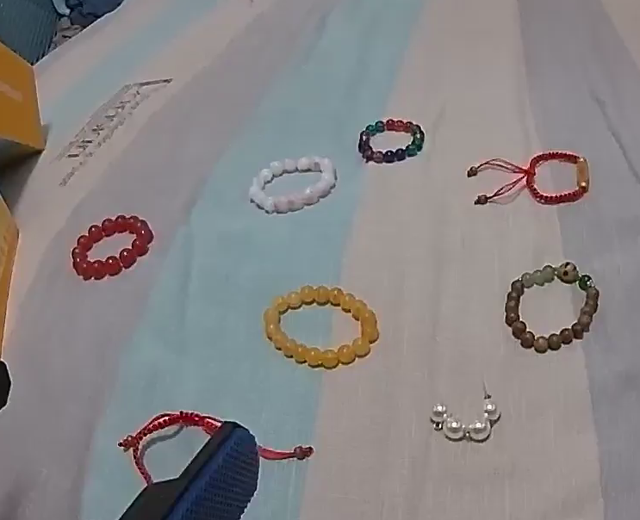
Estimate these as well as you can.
**Question:** Tell me how far into the scene pixel (404, 58) sits, measured from the camera. (Unit: centimeters)
**Answer:** 59.1 centimetres

**Question:** Looking at this photo, is pixel (591, 441) farther from the camera than pixel (63, 268)? Write 1 for yes and 0 for no.
**Answer:** 0

**Question:** Estimate depth: pixel (436, 450). (Unit: centimeters)
**Answer:** 24.7 centimetres

